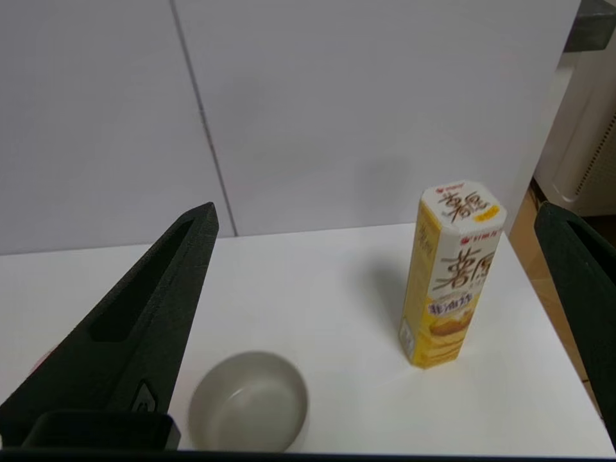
Input: Where in the image do you see the yellow snack box, and how far from the camera (in centimeters)?
Output: (448, 276), 33.2cm
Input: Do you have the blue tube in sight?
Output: no
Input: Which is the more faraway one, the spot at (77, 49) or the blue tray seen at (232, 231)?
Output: No blue tray in view, so I can't say.
